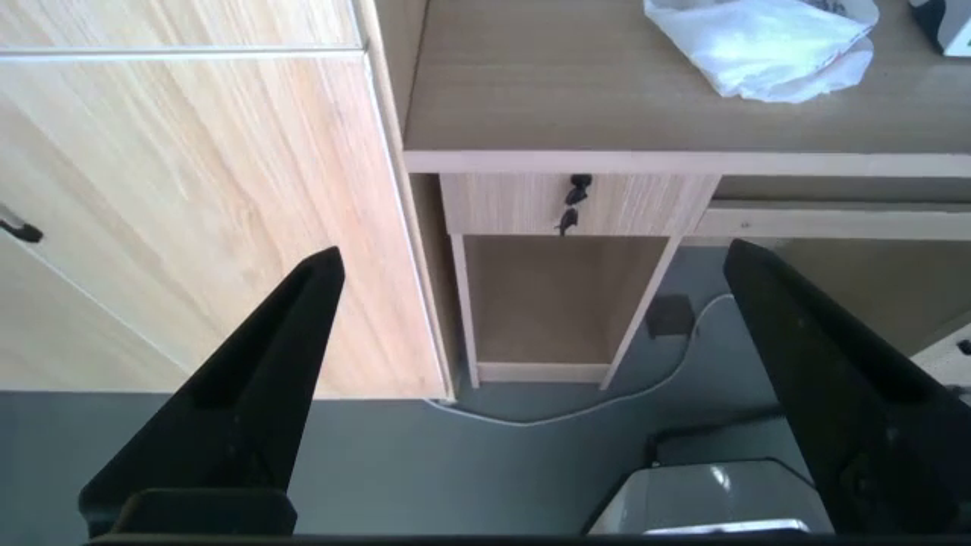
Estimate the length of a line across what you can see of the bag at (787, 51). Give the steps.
Physical size: about 18.7 cm
Edge pixels: (681, 51), (873, 51)
Size in pixels = 873 - 681 = 192 px
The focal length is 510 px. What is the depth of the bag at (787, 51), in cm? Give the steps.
Depth = focal length * physical size / size in pixels = 510 * 18.7 / 192 = 49.7 cm
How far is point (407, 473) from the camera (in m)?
1.026
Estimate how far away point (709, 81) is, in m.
0.512
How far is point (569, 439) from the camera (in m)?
1.058
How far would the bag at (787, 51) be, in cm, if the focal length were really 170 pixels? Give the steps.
Depth = focal length * physical size / size in pixels = 170 * 18.7 / 192 = 16.6 cm
